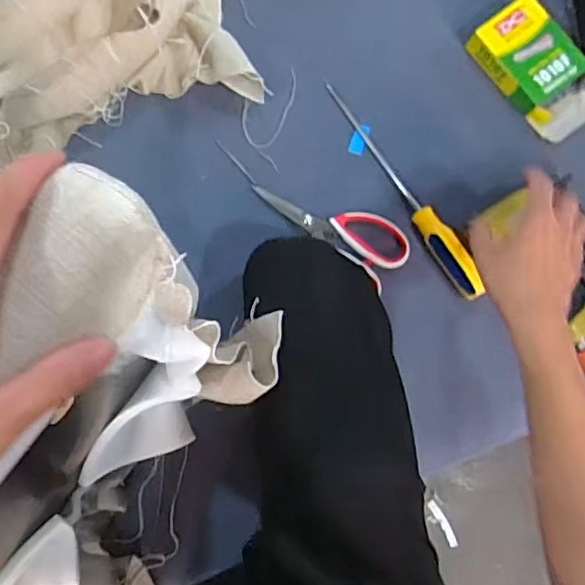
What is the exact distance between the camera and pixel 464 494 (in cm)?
138.5

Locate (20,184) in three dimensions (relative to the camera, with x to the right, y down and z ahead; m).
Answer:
(-0.107, -0.042, 0.217)

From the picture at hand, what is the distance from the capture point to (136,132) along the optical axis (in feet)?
2.27

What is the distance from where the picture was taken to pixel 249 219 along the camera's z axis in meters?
0.69

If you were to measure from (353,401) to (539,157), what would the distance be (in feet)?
1.28

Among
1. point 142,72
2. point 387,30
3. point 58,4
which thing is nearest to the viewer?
point 58,4

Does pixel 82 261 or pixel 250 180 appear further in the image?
pixel 250 180

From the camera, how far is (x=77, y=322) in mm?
231

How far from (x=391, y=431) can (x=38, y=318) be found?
40.5 cm

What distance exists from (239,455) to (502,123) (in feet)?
1.59

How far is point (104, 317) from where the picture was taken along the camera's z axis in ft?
0.80

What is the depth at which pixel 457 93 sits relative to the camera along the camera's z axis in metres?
0.72

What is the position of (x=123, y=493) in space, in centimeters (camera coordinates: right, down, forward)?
(-19.3, 22.8, 63.9)

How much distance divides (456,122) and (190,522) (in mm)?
561

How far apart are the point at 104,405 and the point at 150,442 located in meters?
0.09

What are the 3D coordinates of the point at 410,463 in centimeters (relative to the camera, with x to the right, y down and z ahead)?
(10.7, 16.0, 56.3)

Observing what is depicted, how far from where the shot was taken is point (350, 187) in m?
0.70

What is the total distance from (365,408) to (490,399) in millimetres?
205

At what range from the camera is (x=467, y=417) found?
0.70 m

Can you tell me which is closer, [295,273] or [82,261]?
[82,261]

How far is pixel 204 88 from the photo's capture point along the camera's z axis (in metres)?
0.70

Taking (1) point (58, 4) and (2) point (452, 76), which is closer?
(1) point (58, 4)

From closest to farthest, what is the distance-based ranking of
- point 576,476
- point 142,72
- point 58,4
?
point 576,476
point 58,4
point 142,72
